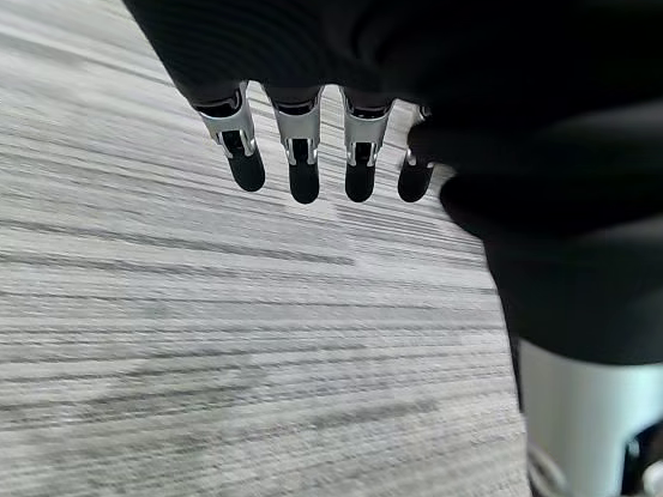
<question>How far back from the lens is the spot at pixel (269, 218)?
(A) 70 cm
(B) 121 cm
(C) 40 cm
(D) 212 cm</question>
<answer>C</answer>
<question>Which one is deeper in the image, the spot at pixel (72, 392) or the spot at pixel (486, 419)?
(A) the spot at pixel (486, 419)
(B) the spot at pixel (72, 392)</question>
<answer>A</answer>
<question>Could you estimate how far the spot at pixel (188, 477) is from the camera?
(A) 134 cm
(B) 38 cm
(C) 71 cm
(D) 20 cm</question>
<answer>D</answer>
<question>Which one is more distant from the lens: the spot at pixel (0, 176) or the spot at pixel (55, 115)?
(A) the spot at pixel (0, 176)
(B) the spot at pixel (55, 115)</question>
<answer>B</answer>
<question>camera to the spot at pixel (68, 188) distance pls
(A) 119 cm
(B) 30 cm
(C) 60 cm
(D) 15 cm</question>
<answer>B</answer>
